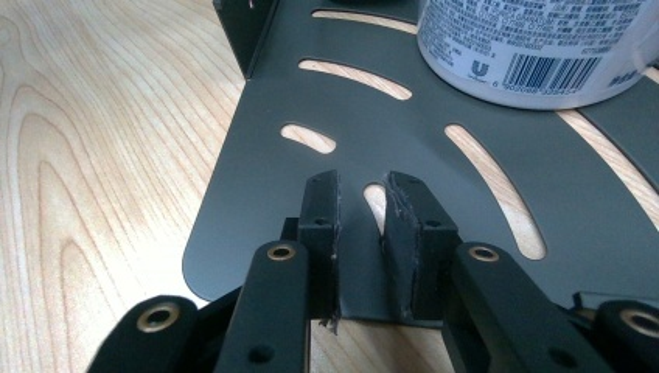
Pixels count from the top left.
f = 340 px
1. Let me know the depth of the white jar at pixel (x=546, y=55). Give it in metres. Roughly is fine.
0.11m
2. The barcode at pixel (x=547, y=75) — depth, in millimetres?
111mm
